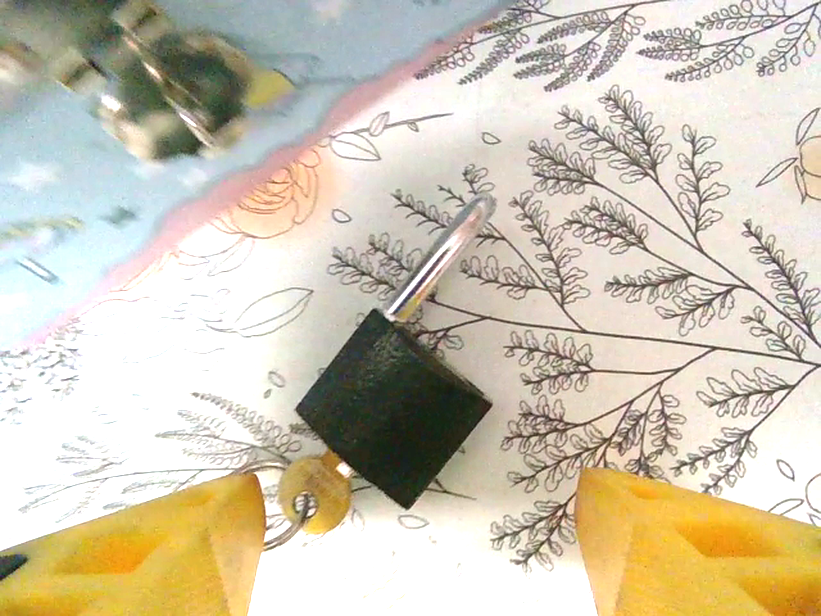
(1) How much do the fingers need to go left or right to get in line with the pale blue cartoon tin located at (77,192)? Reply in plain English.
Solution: Compared with the fingertips, the pale blue cartoon tin located at (77,192) sits off to the side by 3.3 inches to the left.
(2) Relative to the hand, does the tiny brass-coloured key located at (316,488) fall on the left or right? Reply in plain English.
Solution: In this image, the tiny brass-coloured key located at (316,488) sits on the gripper's left.
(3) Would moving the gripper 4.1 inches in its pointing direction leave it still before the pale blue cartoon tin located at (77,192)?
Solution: no
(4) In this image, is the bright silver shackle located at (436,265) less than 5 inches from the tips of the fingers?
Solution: yes
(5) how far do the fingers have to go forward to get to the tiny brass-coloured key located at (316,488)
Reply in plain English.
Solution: In the gripper's forward direction, the gap from the tips to the tiny brass-coloured key located at (316,488) measures 0.6 inches.
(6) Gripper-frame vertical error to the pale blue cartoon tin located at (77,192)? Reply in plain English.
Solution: Aligning the fingers with the pale blue cartoon tin located at (77,192), as seen in the wrist camera, takes a vertical move of 1.8 inches up.
